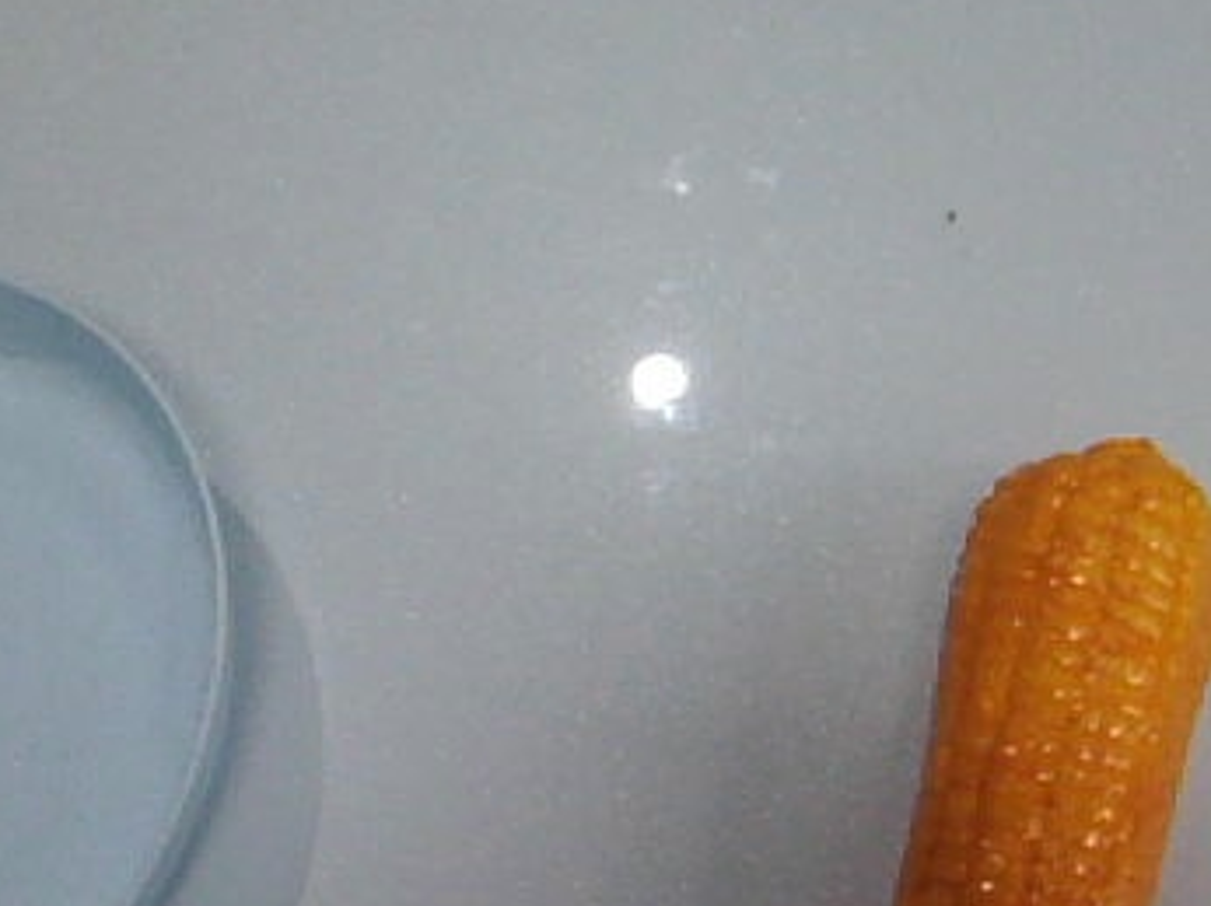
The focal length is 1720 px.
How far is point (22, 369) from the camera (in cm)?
36.3
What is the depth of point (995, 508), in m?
0.281
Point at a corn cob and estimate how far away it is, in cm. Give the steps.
Pixel: (1093, 571)
Endpoints: (909, 843), (1153, 891)
Size in the image = √((1153 - 909)² + (891 - 843)²) = 249 px
Real size ≈ 3.7 cm
Depth = focal length · real size / size in the image = 1720 · 3.7 / 249 = 25.6 cm
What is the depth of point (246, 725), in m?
0.331
